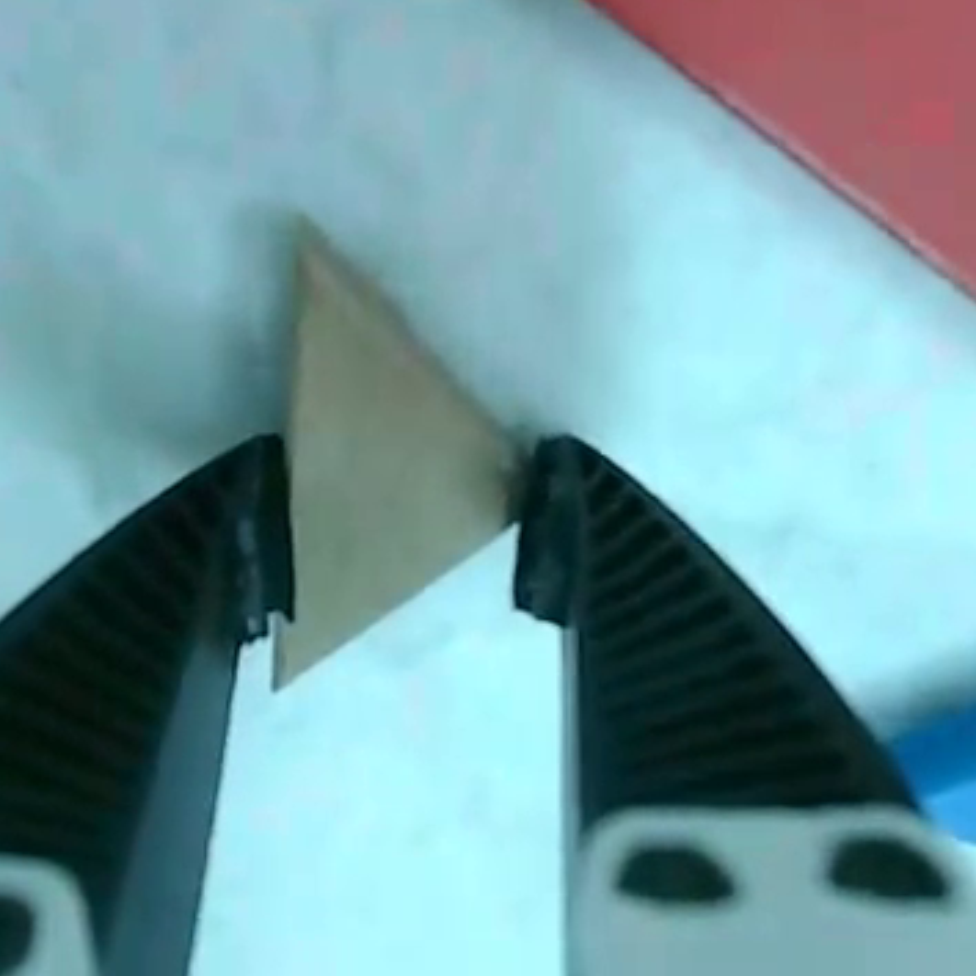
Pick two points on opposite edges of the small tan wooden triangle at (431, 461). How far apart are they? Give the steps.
True size ~ 2.2 cm
Endpoints: (287, 456), (518, 464)
Size in pixels = sqrt((518 - 287)**2 + (464 - 456)**2) = 231 px
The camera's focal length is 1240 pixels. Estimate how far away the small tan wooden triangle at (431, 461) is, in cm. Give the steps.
Distance = focal length * true size / size in pixels = 1240 * 2.2 / 231 = 11.8 cm
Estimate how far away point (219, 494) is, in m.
0.111
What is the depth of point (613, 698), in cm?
9.4
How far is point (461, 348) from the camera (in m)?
0.118
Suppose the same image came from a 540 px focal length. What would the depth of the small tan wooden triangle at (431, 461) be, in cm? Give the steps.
Distance = focal length * true size / size in pixels = 540 * 2.2 / 231 = 5.1 cm
